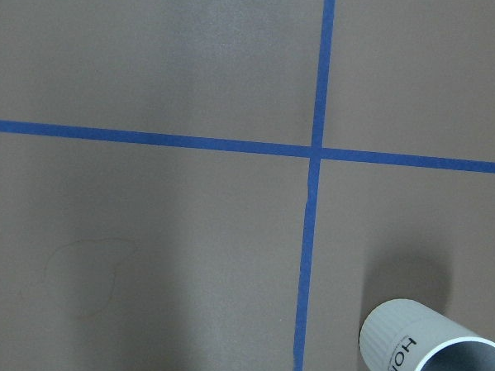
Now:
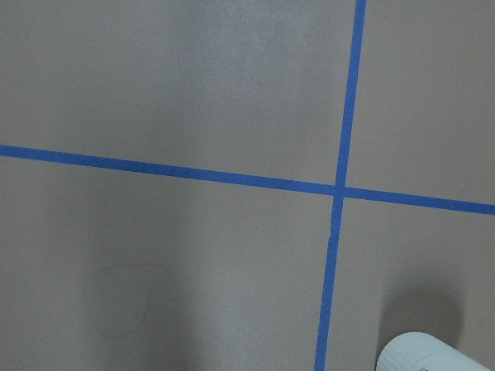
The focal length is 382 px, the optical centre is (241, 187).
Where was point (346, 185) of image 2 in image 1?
[323, 145]
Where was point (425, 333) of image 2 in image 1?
[411, 299]
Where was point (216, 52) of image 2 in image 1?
[175, 3]
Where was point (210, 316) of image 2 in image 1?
[182, 291]
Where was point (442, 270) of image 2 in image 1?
[428, 233]
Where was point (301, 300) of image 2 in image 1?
[278, 270]
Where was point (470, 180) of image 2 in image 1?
[456, 136]
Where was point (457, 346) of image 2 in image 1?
[444, 311]
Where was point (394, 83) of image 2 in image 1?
[373, 31]
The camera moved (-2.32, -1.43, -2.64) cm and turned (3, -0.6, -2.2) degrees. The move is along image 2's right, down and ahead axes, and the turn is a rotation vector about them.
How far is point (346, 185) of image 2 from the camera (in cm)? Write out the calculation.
Same point in image 1: (323, 145)
Lens distortion: small
Without the rotation = (323, 145) rotated by (-3, 0.6, 2.2) degrees = (328, 168)
Disparity in x = 328 - 346 = -18 px
Pixels from centre = 328 - 241 = 87 px
Depth = (focal length × move right - pixels from centre × move ahead) / disparity = (382 × (-2.32) - 87 × (-2.64)) / (-18) = (-886.24 - (-229.68)) / (-18) = -656.56 / (-18) = 36.5 cm
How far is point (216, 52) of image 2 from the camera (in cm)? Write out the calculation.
Same point in image 1: (175, 3)
Lens distortion: small
Without the rotation = (175, 3) rotated by (-3, 0.6, 2.2) degrees = (187, 25)
Disparity in x = 187 - 216 = -29 px
Pixels from centre = 187 - 241 = -54 px
Depth = (focal length × move right - pixels from centre × move ahead) / disparity = (382 × (-2.32) - (-54) × (-2.64)) / (-29) = (-886.24 - 142.56) / (-29) = -1028.8 / (-29) = 35.5 cm
